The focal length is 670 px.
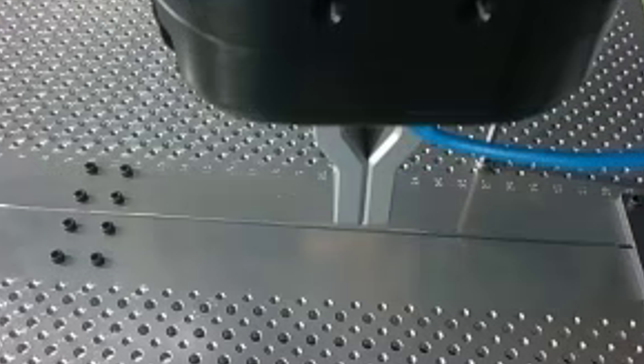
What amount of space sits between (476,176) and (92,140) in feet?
1.112

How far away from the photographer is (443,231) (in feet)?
1.785

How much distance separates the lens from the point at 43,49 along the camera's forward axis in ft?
2.215

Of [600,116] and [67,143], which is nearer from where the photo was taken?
[67,143]

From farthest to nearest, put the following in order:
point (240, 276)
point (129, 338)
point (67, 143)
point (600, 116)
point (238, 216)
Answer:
point (600, 116)
point (67, 143)
point (238, 216)
point (240, 276)
point (129, 338)

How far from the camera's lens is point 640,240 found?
53.9cm

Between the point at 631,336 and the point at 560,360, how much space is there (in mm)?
59

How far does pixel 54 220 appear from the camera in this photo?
0.539m

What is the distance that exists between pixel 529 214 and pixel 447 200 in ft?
0.220

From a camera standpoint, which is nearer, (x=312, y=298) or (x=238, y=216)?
(x=312, y=298)

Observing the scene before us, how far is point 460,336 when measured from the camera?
48.5 centimetres

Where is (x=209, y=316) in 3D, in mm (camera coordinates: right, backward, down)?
(-81, -489, 98)

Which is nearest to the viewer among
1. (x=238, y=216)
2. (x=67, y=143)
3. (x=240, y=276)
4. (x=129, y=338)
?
(x=129, y=338)

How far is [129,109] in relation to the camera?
0.624 meters

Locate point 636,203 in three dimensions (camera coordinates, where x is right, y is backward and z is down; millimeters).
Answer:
(258, -561, 17)

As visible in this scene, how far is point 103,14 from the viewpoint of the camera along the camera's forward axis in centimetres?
71.5

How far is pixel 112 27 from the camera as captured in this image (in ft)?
2.299

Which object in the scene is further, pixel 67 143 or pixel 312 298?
pixel 67 143

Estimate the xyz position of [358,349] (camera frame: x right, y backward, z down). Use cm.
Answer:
(2.6, -47.6, 11.8)

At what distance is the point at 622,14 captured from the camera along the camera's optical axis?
0.737m

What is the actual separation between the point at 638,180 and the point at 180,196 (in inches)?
15.33

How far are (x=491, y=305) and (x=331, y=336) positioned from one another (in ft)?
0.399

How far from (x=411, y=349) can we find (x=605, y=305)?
15.1 cm
